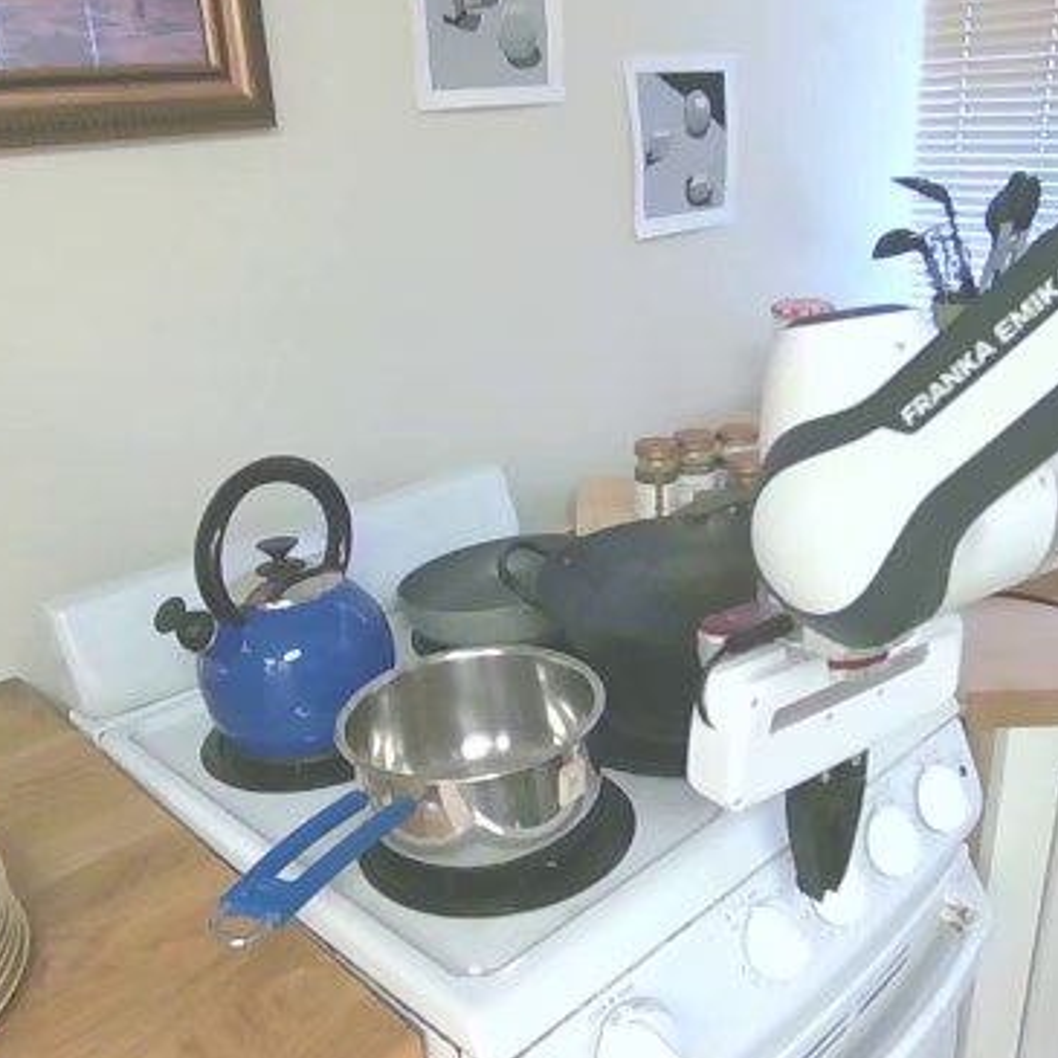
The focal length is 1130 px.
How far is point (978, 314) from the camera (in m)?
0.410
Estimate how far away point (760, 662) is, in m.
0.602
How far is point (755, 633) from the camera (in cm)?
60.0
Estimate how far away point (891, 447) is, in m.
0.442
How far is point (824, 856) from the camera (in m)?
0.674
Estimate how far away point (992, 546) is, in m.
0.473
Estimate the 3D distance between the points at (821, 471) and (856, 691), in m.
0.219
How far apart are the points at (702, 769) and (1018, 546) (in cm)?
20.6
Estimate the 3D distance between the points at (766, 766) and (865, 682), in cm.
8.6
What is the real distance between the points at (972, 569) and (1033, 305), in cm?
12.1
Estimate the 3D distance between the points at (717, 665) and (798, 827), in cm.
15.5
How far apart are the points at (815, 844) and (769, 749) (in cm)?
10.4
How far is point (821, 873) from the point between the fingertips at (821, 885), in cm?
2.2
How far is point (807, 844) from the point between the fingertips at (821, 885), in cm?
3.7
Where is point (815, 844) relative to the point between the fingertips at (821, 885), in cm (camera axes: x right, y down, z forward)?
-1.0, -3.1, -2.5
